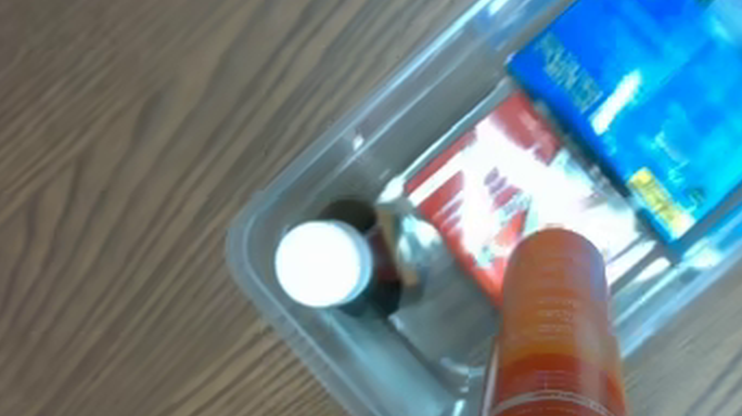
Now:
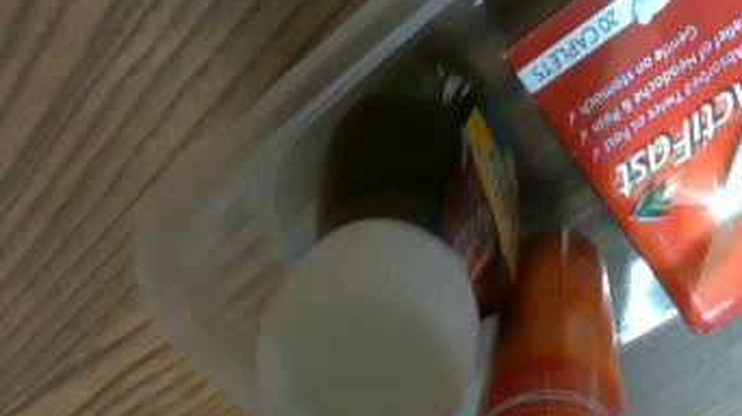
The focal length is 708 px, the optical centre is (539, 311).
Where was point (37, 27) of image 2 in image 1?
[170, 212]
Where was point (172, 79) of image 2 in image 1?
[236, 233]
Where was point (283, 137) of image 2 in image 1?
hidden
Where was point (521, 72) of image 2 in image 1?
[411, 196]
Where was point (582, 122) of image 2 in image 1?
[443, 216]
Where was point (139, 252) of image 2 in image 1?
[205, 336]
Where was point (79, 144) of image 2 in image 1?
[180, 272]
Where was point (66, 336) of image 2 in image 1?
[152, 397]
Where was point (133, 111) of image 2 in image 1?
[213, 252]
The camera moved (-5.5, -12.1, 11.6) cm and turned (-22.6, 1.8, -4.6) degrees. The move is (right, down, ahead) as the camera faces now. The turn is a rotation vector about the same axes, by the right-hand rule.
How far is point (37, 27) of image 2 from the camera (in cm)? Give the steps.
In image 1: (170, 212)
Lens distortion: small
Corrected for the turn = (170, 212) rotated by (22.6, -1.8, 4.6) degrees = (101, -151)
Parallax in y = -151 − 27 = -178 px
Pixels from centre = -151 − 311 = -462 px
Depth = (focal length × move down − pixels from centre × move ahead) ÷ parallax = (708 × (-12.1) − (-462) × 11.6) ÷ (-178) = (-8566.8 − (-5359.2)) ÷ (-178) = -3207.6 ÷ (-178) = 18.0 cm
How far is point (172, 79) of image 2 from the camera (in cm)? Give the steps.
In image 1: (236, 233)
Lens distortion: small
Corrected for the turn = (236, 233) rotated by (22.6, -1.8, 4.6) degrees = (184, -114)
Parallax in y = -114 − 79 = -193 px
Pixels from centre = -114 − 311 = -425 px
Depth = (focal length × move down − pixels from centre × move ahead) ÷ parallax = (708 × (-12.1) − (-425) × 11.6) ÷ (-193) = (-8566.8 − (-4930)) ÷ (-193) = -3636.8 ÷ (-193) = 18.8 cm
